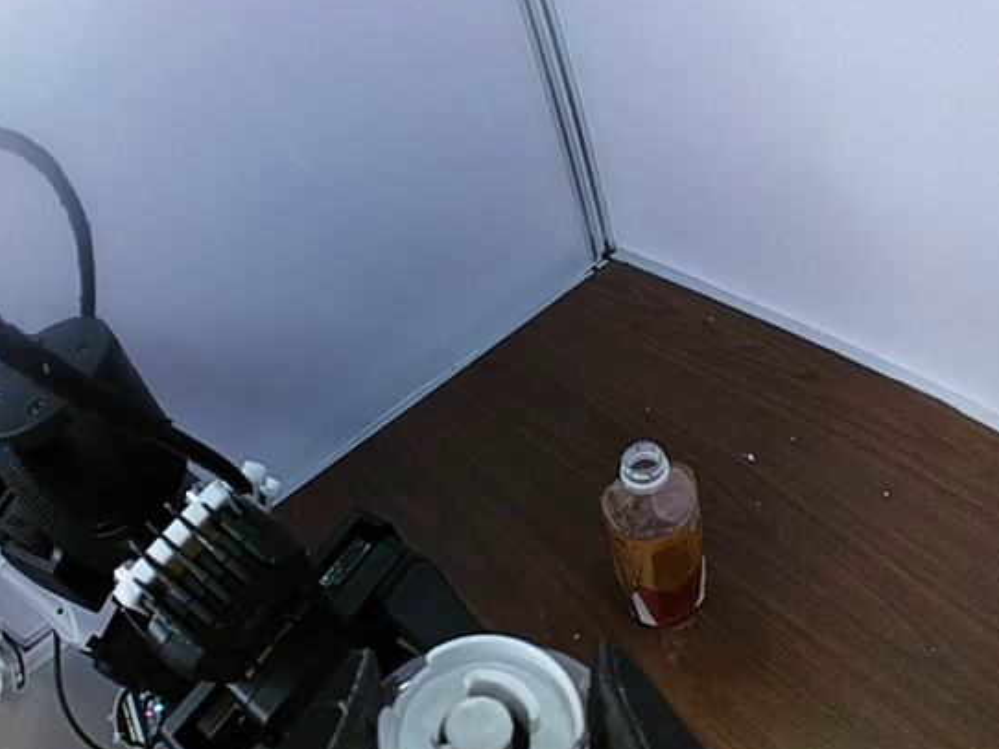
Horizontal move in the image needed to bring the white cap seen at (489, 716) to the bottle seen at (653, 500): right.
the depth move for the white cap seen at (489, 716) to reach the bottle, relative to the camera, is farther
